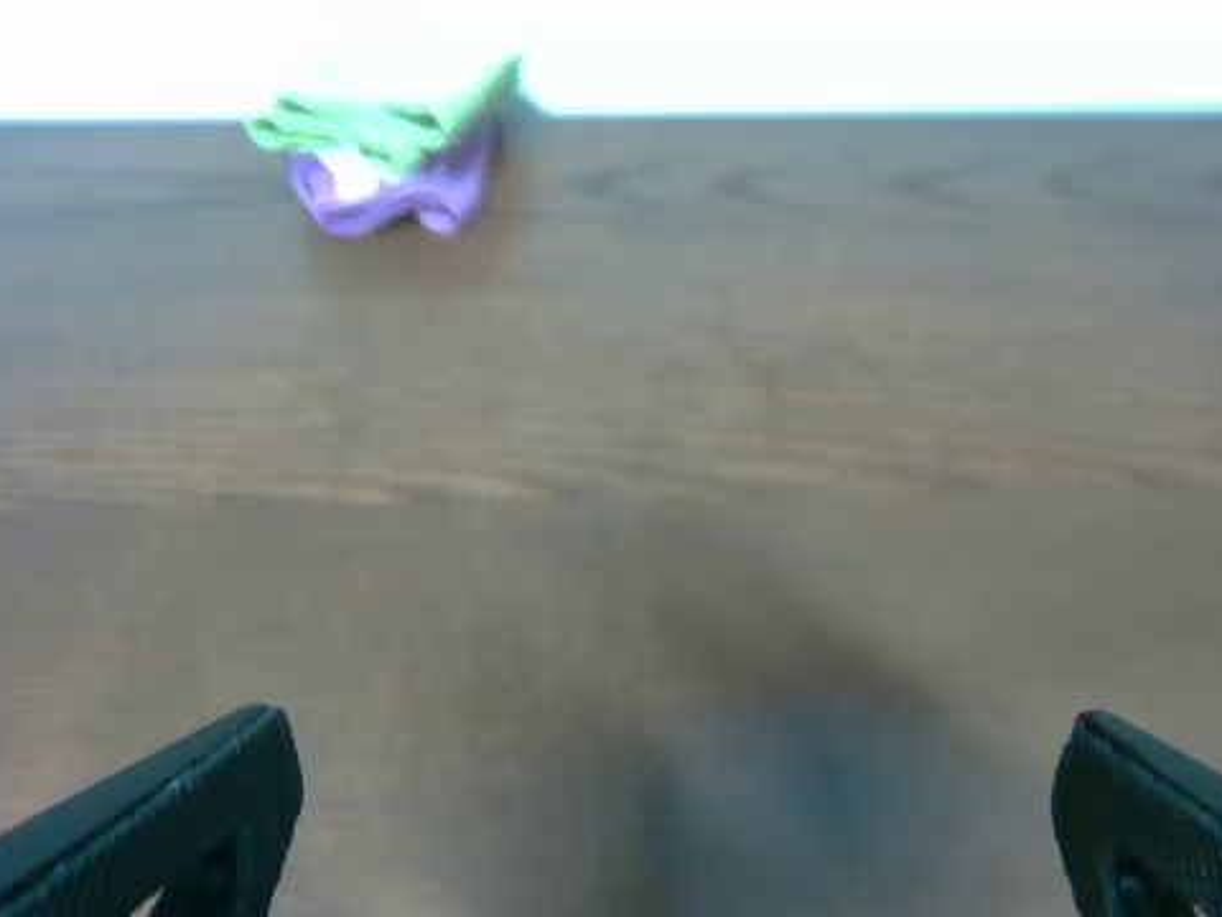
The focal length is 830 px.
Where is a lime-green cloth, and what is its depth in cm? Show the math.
Location: (400, 131)
Edges: (267, 149), (496, 111)
Apparent span = sqrt((496 - 267)**2 + (149 - 111)**2) = 232 px
Physical span ~ 13.1 cm
Depth = focal length * physical span / apparent span = 830 * 13.1 / 232 = 46.9 cm
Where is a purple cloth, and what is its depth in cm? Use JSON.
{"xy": [441, 192], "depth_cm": 45.9}
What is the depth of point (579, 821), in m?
0.254
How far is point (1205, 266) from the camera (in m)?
0.458
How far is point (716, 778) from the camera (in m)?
0.263
